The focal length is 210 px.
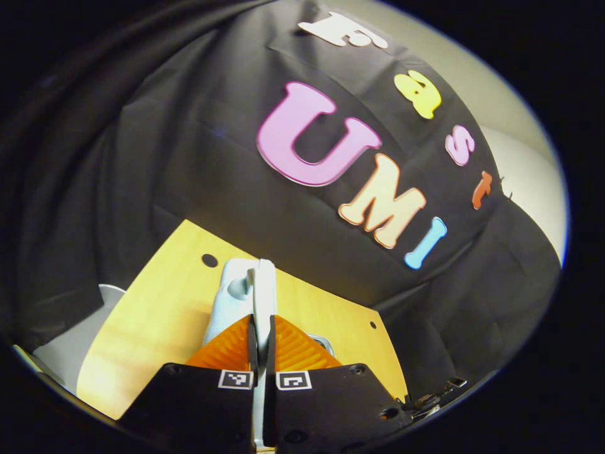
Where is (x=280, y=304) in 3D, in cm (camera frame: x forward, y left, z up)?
(56.2, 6.0, -26.5)

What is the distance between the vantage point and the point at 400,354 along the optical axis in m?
0.830

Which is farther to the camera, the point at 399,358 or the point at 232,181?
the point at 399,358

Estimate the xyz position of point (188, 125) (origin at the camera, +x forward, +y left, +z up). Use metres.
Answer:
(0.397, 0.278, 0.306)

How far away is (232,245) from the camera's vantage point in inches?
25.07

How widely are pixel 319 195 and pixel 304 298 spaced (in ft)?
1.319

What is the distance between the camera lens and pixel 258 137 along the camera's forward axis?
0.458 meters

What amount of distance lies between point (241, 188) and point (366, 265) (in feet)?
1.841

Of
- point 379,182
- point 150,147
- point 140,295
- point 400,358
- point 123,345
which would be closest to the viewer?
point 123,345

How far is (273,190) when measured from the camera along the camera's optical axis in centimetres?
54.2

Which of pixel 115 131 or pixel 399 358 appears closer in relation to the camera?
pixel 115 131

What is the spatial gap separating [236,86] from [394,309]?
1276 millimetres

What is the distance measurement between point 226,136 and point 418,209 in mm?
672

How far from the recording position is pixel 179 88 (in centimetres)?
32.9

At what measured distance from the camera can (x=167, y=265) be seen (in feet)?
1.309

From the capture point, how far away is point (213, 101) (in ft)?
1.234

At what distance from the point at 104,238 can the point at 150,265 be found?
0.479m

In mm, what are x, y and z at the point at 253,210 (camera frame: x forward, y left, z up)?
(569, 140, 56)

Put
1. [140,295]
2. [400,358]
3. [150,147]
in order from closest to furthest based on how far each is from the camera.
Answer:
1. [140,295]
2. [150,147]
3. [400,358]

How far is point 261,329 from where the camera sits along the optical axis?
0.109 meters

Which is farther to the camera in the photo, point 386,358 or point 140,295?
point 386,358

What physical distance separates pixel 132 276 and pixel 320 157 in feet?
3.112

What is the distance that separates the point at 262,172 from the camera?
0.511 metres
